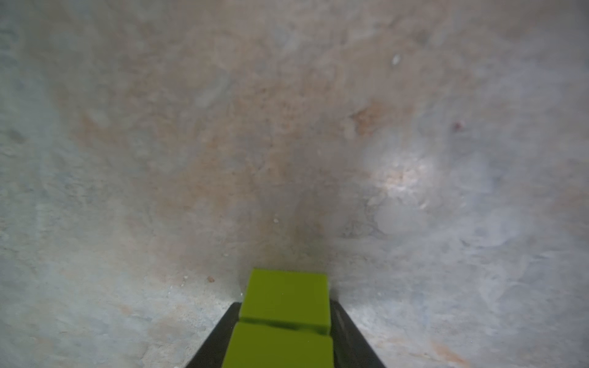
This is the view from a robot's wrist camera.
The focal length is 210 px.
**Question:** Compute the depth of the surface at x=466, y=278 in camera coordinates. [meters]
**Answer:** 0.073

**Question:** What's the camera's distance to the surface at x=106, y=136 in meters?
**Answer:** 0.061

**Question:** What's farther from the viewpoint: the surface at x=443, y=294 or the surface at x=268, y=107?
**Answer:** surface at x=443, y=294

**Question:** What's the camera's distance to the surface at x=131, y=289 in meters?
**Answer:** 0.100

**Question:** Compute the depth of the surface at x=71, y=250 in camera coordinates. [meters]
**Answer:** 0.090

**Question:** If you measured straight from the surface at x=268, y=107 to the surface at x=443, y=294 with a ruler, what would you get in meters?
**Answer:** 0.089

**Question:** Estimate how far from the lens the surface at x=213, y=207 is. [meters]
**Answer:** 0.069

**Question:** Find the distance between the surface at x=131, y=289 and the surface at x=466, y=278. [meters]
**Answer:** 0.143

